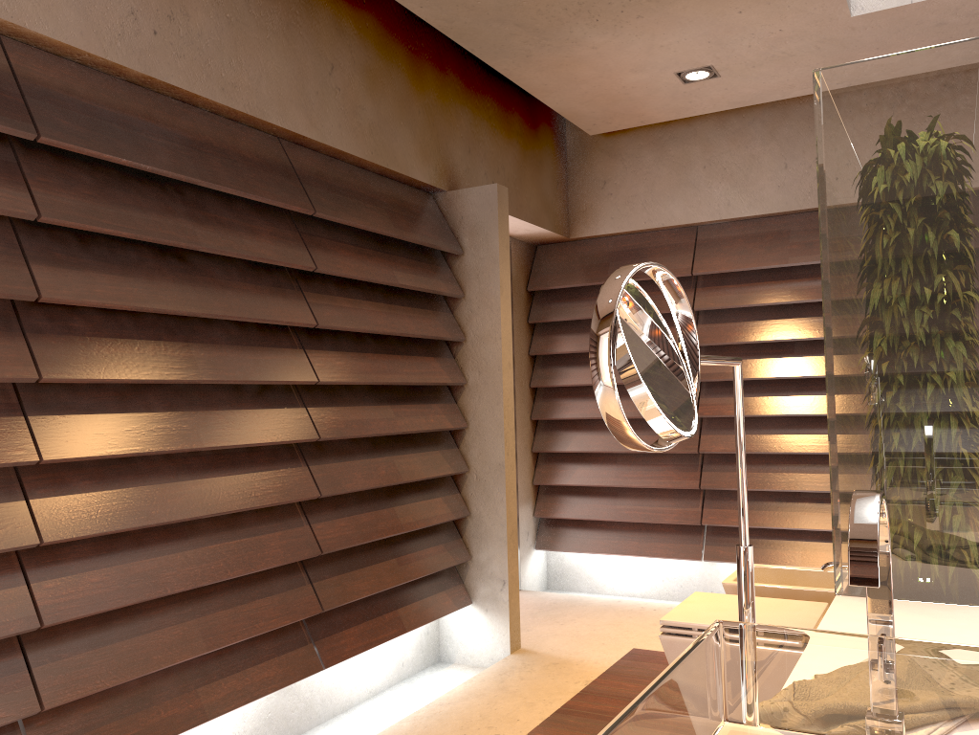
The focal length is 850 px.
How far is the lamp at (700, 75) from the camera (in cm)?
380.2
